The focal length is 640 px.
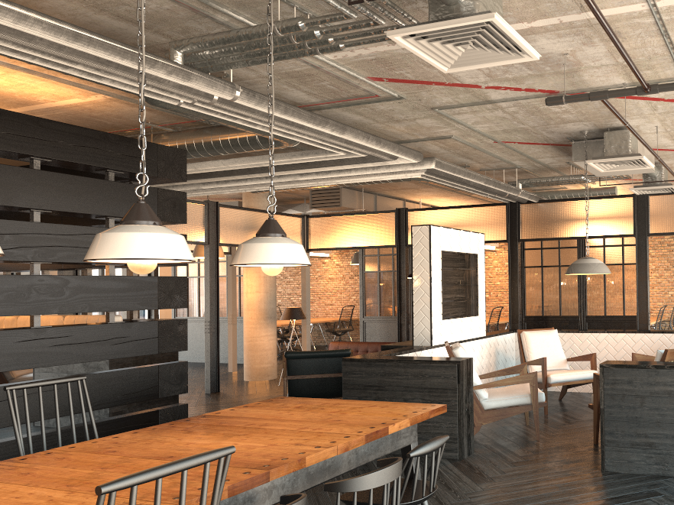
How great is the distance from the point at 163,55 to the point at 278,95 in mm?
1045

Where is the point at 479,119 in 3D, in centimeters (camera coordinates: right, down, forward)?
(136, -133, 625)

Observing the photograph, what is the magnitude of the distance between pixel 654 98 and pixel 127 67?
156 inches

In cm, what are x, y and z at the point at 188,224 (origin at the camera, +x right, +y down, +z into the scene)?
(-192, -38, 998)

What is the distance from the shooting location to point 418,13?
3.96m

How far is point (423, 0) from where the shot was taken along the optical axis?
12.4 ft

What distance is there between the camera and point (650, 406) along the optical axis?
4237 millimetres

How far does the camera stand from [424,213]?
10369 millimetres

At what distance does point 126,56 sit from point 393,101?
2.40 m

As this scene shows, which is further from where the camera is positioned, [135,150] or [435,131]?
[435,131]

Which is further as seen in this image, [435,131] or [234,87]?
[435,131]

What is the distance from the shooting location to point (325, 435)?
2.98 meters

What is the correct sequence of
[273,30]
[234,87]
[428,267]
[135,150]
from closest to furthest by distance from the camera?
[273,30]
[234,87]
[135,150]
[428,267]

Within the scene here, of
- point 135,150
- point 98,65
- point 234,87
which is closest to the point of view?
point 98,65

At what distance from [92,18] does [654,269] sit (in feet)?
36.7

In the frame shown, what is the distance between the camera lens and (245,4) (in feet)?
13.5

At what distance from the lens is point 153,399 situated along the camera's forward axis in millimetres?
6315

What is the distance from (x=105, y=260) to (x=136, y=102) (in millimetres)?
4098

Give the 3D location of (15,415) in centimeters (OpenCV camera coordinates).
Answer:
(-137, 75, 349)

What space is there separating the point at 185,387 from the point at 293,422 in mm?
3370

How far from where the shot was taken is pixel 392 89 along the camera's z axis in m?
5.49

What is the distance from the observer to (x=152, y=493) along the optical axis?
2321 mm

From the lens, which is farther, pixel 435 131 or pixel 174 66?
pixel 435 131
